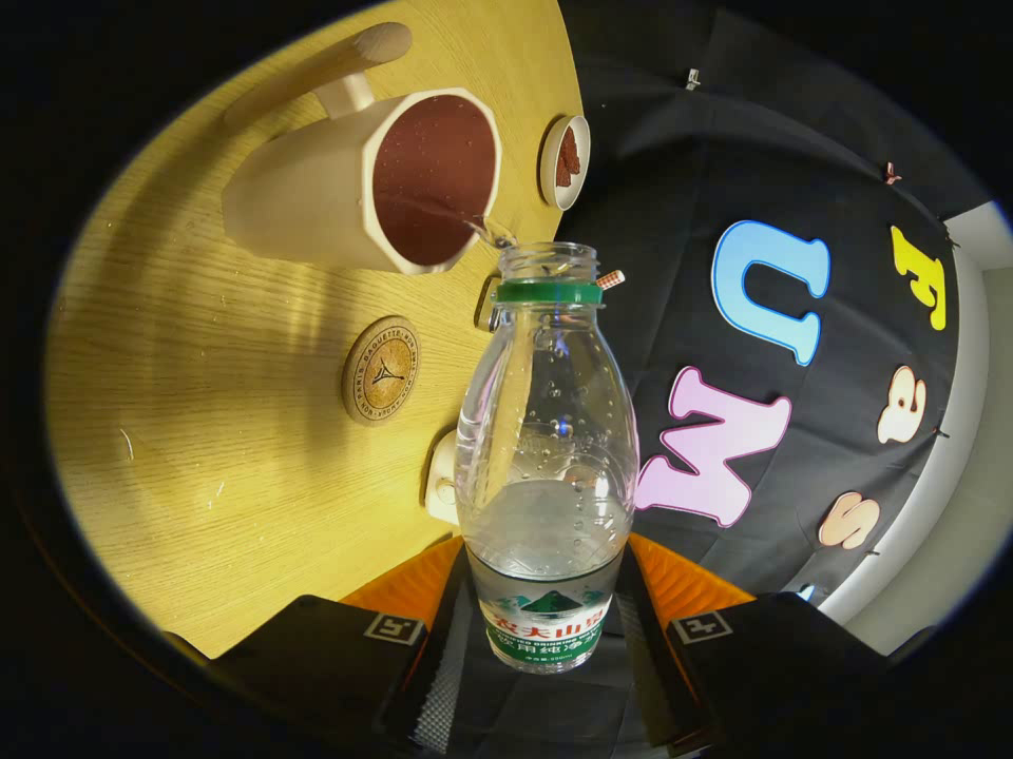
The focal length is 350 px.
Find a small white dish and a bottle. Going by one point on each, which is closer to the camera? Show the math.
Small white dish: at (561, 196), depth ≈ 52.0 cm
Bottle: at (547, 441), depth ≈ 9.1 cm
Compare the depths: 9.1 < 52.0
Closer to the camera: bottle
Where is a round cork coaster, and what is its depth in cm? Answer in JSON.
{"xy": [378, 367], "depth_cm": 24.5}
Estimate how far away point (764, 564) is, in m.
0.642
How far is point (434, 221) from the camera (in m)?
0.127
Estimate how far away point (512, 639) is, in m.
0.105
